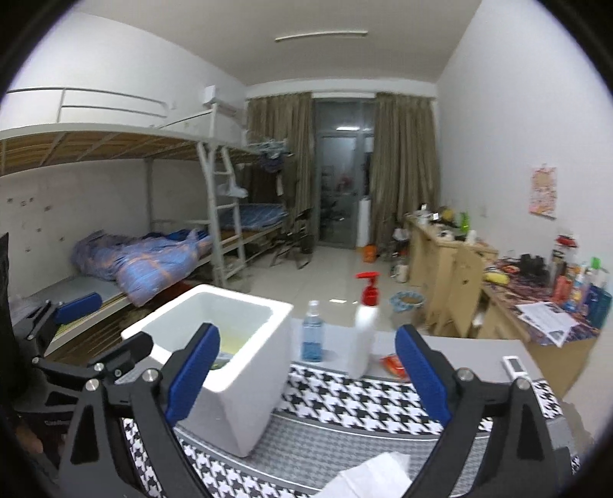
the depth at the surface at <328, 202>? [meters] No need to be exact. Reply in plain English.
Roughly 3.9 m.

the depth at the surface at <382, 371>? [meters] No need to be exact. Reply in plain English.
Roughly 0.4 m.

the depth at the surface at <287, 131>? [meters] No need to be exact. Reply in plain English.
Roughly 3.5 m.

